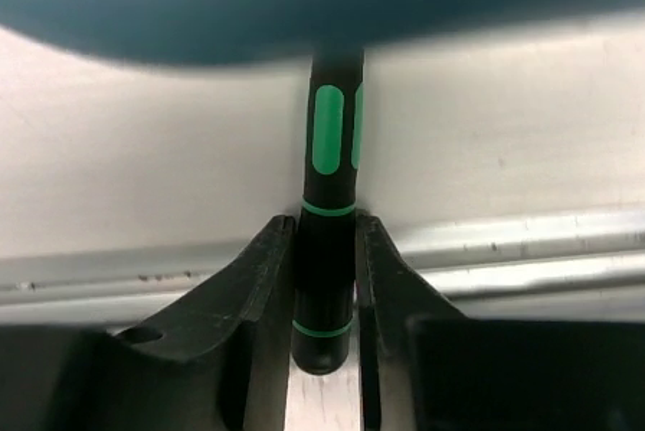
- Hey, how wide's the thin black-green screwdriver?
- 13 millimeters
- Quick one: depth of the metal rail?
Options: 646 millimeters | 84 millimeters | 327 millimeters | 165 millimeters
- 165 millimeters
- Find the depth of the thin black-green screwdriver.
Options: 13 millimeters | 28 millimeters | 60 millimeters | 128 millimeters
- 128 millimeters
